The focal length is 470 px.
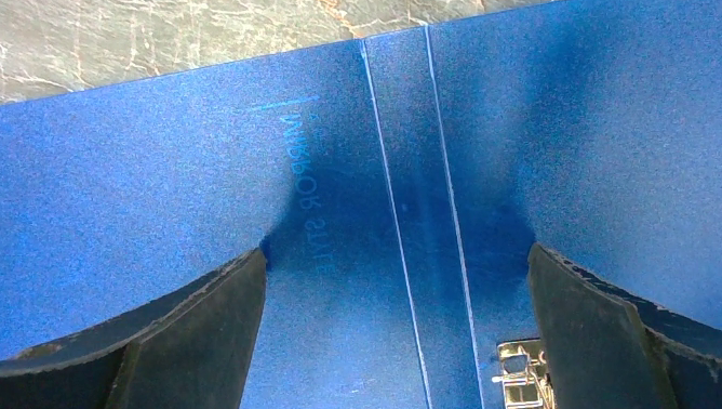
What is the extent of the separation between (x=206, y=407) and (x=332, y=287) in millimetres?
54

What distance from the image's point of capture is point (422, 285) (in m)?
0.15

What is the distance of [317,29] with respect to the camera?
0.432 ft

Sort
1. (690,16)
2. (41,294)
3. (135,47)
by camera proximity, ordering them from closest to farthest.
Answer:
(690,16) < (135,47) < (41,294)

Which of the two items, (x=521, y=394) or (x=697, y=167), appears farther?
(x=521, y=394)

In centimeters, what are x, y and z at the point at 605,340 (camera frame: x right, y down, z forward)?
(5.0, 2.8, 9.0)

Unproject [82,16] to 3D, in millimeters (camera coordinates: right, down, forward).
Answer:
(-78, -53, 139)

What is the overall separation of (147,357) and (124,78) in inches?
3.61

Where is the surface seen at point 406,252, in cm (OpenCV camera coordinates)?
(1.5, 1.5, 14.5)

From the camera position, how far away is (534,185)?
13.5 cm

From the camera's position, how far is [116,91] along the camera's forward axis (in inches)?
5.64

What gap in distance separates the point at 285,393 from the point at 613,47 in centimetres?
14.9

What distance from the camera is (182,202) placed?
150 mm

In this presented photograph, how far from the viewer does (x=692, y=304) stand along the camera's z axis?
139 millimetres

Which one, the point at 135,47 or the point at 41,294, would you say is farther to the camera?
the point at 41,294

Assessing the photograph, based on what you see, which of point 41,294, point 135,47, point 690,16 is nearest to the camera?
point 690,16

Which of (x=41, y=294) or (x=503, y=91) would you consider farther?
(x=41, y=294)

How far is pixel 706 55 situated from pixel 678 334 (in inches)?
3.43

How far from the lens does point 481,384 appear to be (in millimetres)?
153

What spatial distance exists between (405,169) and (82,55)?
0.10 meters

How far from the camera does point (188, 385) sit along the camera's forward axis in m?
0.10

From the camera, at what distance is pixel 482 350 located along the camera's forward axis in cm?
15.0

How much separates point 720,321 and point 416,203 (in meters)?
0.10
